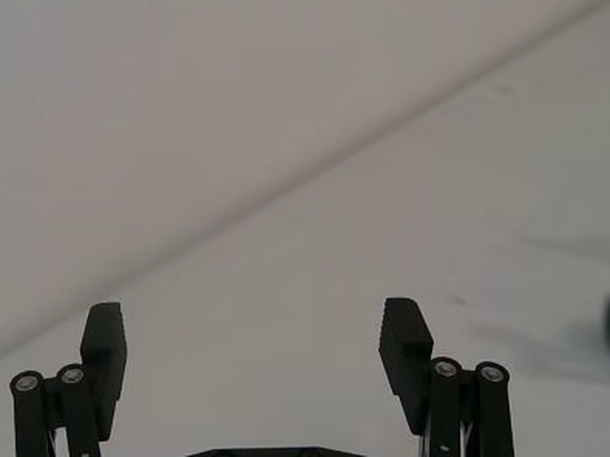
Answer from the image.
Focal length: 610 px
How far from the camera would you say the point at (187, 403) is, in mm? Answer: 334 millimetres
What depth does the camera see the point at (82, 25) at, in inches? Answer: 14.5 inches
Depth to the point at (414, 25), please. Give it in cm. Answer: 56.3 centimetres
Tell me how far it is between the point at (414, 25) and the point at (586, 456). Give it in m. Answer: 0.390 metres
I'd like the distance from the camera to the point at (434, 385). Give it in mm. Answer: 146 millimetres
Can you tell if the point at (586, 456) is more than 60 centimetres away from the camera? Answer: no
